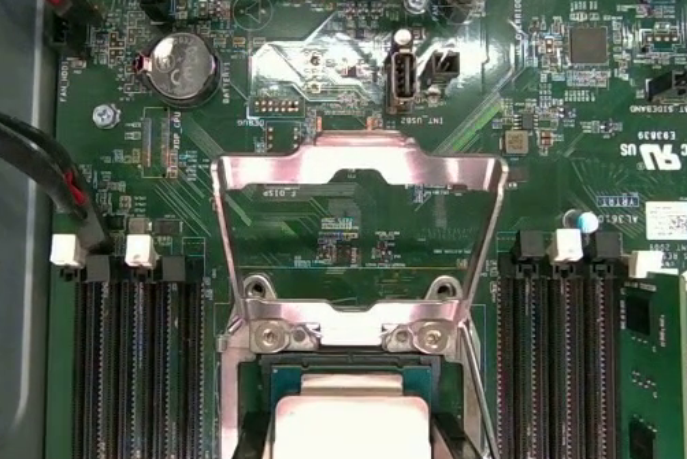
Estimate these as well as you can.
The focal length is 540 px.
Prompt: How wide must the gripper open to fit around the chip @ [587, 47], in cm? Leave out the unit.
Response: 1.1

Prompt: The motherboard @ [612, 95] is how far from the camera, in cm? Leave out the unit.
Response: 16.2

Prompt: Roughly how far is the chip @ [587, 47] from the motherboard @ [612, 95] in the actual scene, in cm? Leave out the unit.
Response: 1.6

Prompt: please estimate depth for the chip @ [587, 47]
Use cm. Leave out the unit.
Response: 16.3

